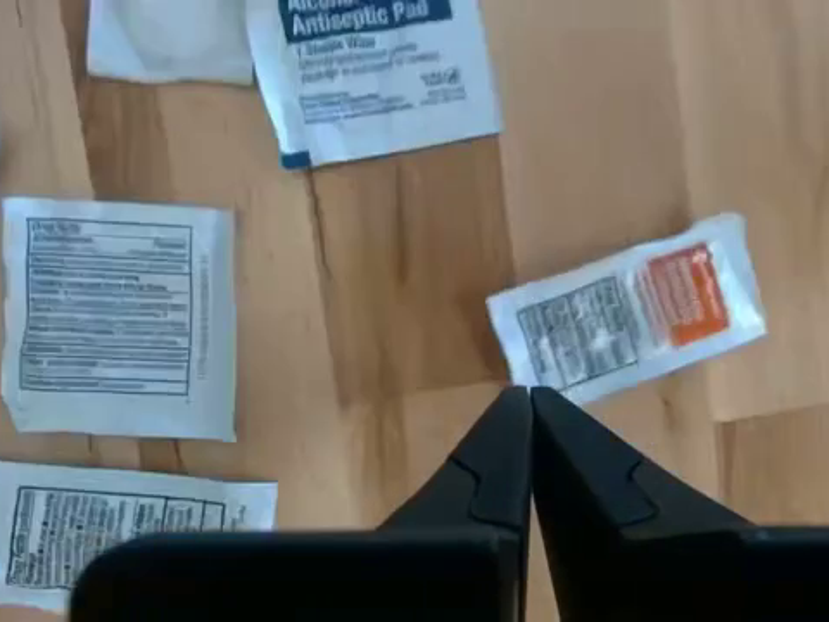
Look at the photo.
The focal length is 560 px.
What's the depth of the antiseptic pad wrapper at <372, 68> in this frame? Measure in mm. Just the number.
123
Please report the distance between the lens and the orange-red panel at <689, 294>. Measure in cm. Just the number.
13.3
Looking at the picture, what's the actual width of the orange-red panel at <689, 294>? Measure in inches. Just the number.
0.6
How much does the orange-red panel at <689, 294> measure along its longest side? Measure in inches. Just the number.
0.9
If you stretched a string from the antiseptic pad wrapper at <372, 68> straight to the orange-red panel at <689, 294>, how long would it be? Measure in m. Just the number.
0.090
